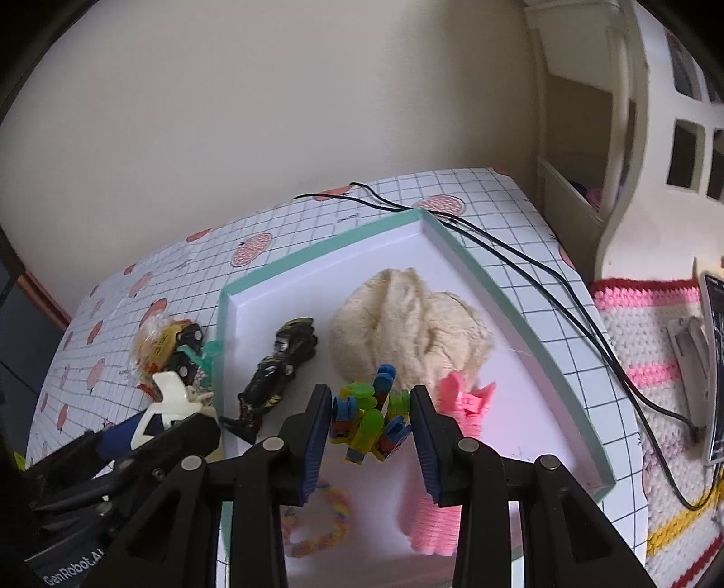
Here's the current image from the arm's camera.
The distance between the lens and pixel <484, 283> is 0.203 m.
The 3D distance between pixel <210, 240> and pixel <252, 319> comes to 0.274 m.
The depth of pixel <440, 118> is 0.341 m.
In camera coordinates, pixel <287, 433> has a depth of 0.087 m.
The depth of pixel <361, 186> is 0.398 m.
A straight line from pixel <311, 154> to pixel <361, 186> would be 0.110 m long.
